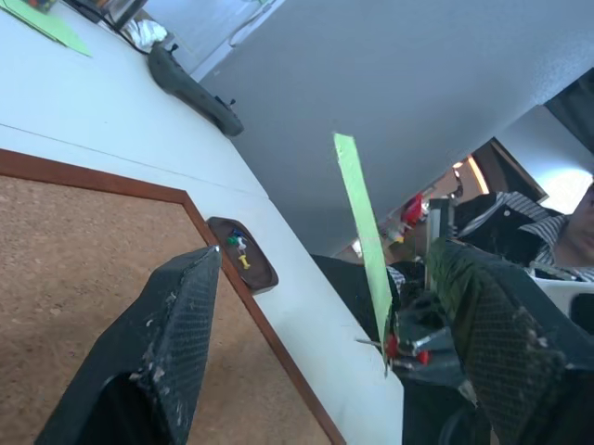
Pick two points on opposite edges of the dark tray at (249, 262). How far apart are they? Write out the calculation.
True size ≈ 9.3 cm
Edges: (220, 217), (268, 290)
Size in pixels = √((268 − 220)² + (290 − 217)²) = 87 px
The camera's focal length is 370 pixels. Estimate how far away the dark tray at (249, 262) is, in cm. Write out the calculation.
Distance = focal length × true size ÷ size in pixels = 370 × 9.3 ÷ 87 = 39.6 cm
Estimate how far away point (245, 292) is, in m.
0.321
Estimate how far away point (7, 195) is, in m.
0.176
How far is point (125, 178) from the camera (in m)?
0.272
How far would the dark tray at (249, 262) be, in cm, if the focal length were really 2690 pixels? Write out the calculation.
Distance = focal length × true size ÷ size in pixels = 2690 × 9.3 ÷ 87 = 287.6 cm
